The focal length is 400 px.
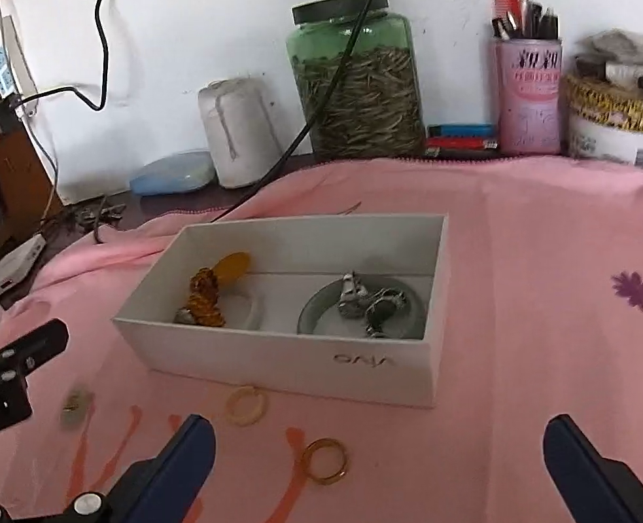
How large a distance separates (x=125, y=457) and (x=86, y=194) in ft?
1.883

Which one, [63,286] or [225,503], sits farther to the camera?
[63,286]

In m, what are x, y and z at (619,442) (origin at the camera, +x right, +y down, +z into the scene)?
(0.128, 0.076, 0.126)

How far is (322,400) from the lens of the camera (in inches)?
7.61

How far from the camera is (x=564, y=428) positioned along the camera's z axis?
0.083m

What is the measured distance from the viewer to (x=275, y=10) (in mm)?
369

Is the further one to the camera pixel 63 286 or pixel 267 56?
pixel 267 56

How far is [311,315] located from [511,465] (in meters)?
0.139

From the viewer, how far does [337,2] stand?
11.13 inches

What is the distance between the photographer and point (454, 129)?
39.3 cm

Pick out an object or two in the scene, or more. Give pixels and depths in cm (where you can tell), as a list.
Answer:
- green seed jar [356,76]: 31.2 cm
- pale ring [248,405]
- white box [317,361]: 17.5 cm
- white cup [239,135]: 40.5 cm
- pink cloth [579,371]: 16.1 cm
- green bangle [363,306]

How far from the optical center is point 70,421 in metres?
0.226

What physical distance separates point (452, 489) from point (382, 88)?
0.298 metres

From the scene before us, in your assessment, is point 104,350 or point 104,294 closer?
point 104,350

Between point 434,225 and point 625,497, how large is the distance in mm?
179

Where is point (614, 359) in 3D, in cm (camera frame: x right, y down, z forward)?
(14.6, 4.6, 15.8)

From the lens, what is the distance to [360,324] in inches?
8.90

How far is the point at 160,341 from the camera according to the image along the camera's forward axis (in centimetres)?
21.1
